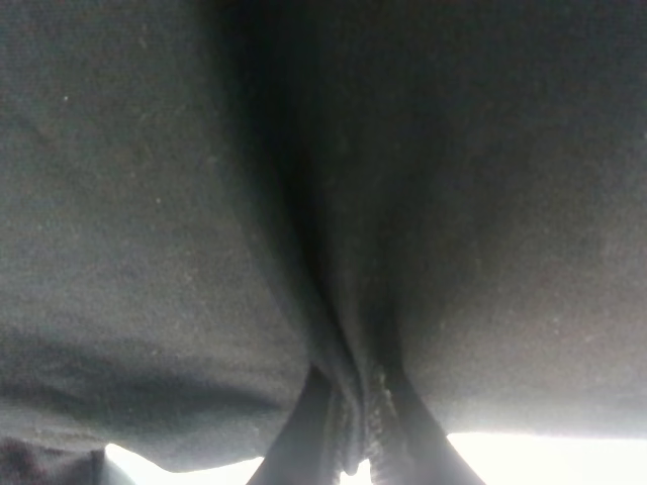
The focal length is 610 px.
| the spot at pixel (376,241) depth estimate | 0.100 m |
| the spot at pixel (164,255) depth from viewpoint | 0.109 m |
| the spot at pixel (493,402) or the spot at pixel (77,94) nearer camera | the spot at pixel (77,94) |
| lens-to-spot at pixel (422,27) distance | 0.081 m |
| camera range to the spot at pixel (74,204) | 0.104 m |
| viewer distance to the spot at pixel (34,234) | 0.108 m |
| point-to-point distance the spot at pixel (34,234)–the spot at pixel (77,94) | 0.029 m |
